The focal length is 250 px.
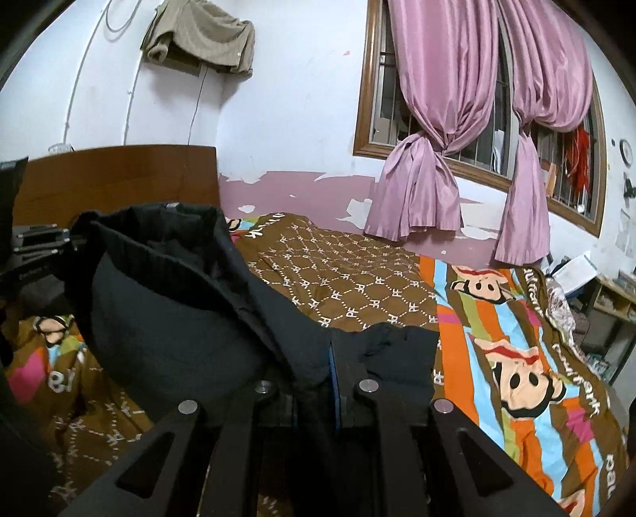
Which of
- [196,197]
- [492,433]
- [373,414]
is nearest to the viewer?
[373,414]

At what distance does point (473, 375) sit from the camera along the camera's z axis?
1.273 ft

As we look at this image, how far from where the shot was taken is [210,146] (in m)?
1.261

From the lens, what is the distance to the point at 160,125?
0.910 meters

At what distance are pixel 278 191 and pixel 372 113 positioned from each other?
721mm

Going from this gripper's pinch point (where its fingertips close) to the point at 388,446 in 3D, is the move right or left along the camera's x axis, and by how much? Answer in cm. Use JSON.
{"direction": "right", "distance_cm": 1.8}

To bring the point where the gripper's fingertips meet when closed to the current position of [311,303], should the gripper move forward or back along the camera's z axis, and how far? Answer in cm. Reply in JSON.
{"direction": "forward", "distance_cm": 51.6}

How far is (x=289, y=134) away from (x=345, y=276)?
993mm

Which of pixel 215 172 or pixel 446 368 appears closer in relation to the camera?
pixel 446 368

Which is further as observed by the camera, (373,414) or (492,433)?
(492,433)

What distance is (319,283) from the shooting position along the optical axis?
712mm

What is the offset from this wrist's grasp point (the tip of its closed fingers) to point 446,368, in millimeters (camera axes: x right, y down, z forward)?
(259, 143, 277)

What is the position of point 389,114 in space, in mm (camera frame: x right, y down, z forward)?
(417, -903, 1087)

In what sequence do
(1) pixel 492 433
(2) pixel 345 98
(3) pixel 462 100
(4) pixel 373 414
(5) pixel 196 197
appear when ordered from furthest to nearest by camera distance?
(5) pixel 196 197
(2) pixel 345 98
(3) pixel 462 100
(1) pixel 492 433
(4) pixel 373 414

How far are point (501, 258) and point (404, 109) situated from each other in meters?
0.967

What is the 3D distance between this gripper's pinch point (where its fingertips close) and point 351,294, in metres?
0.546

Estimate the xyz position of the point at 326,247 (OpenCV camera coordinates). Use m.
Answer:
(0.054, -0.130, 1.052)

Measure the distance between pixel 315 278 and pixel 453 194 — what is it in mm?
878

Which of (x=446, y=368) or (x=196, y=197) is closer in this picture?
(x=446, y=368)

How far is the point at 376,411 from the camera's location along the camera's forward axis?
0.065 metres

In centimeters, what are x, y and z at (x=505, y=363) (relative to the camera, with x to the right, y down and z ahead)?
(51.3, 23.0, 47.5)

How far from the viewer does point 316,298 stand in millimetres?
660

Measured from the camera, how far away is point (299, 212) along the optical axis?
1401 mm

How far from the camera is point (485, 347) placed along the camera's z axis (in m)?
0.553

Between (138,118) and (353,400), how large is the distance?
1.387m

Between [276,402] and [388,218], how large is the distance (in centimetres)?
122.5

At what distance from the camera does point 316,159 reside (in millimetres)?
1249
